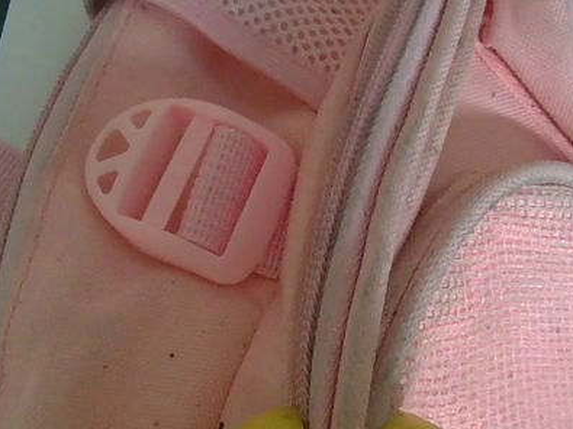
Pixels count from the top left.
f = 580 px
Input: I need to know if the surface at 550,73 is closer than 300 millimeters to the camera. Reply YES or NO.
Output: YES
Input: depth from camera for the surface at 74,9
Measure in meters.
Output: Around 0.163 meters.
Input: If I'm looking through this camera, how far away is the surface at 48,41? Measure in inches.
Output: About 6.3 inches from the camera.
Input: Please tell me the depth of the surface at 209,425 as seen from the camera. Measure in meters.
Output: Around 0.107 meters.
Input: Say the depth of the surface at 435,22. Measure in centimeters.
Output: Somewhere near 9.6 centimeters.
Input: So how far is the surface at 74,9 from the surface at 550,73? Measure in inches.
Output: They're about 5.1 inches apart.
